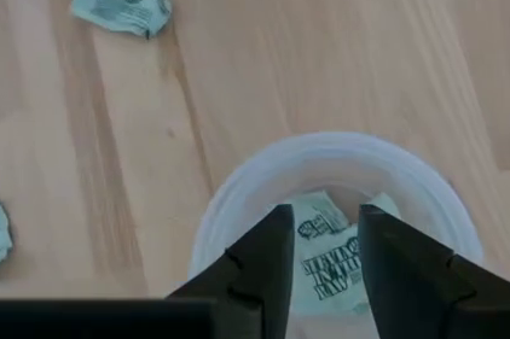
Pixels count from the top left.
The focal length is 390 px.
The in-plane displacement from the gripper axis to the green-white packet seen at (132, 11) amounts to 9.2 cm left and 5.4 cm up.
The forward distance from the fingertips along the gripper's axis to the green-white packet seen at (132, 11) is 12.3 cm.
